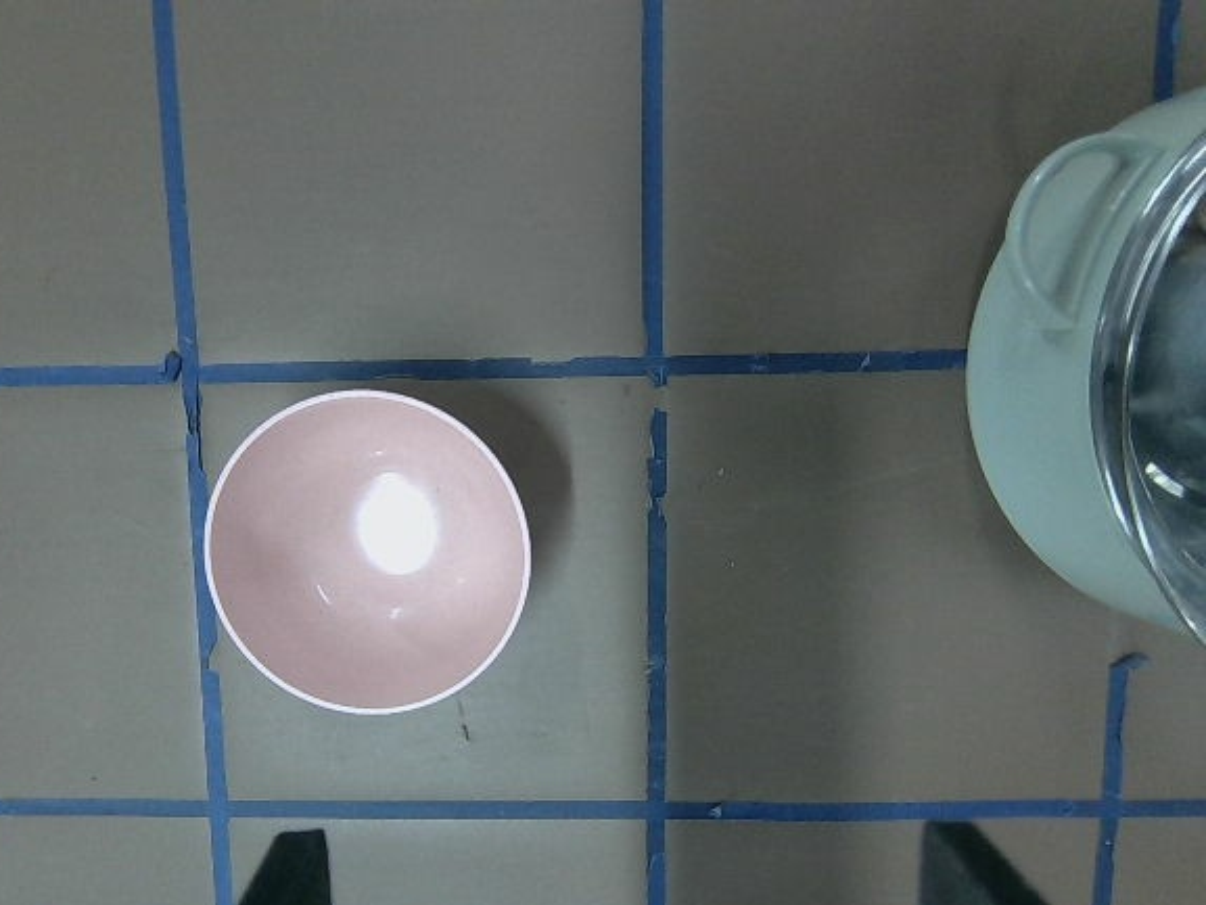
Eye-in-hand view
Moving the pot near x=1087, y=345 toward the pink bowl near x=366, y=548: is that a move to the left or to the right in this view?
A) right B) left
B
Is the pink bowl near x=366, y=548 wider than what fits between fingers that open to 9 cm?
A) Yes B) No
A
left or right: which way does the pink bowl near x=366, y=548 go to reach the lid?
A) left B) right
B
